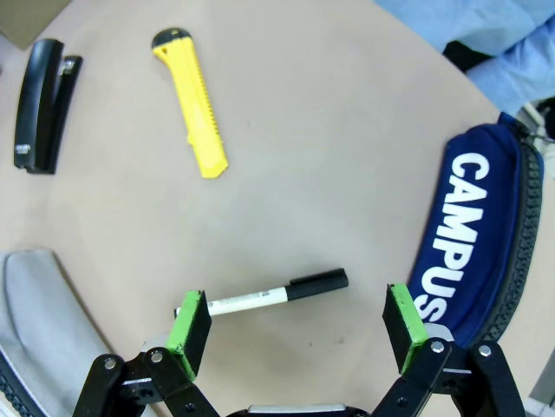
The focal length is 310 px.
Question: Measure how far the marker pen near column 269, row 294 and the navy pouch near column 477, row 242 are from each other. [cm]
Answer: 17.1 cm

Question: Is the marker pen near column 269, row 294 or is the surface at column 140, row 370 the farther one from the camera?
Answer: The marker pen near column 269, row 294

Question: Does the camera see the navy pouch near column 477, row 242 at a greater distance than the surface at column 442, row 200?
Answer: No

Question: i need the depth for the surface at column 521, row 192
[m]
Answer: 0.181 m

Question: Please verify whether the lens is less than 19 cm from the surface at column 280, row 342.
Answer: No

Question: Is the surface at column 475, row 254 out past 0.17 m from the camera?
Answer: Yes

